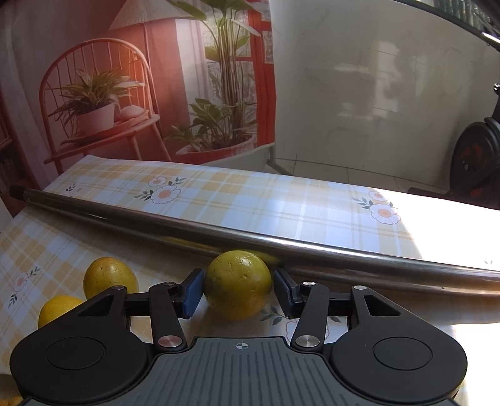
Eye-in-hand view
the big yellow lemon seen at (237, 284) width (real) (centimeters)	3.7
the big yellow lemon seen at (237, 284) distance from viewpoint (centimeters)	12.1
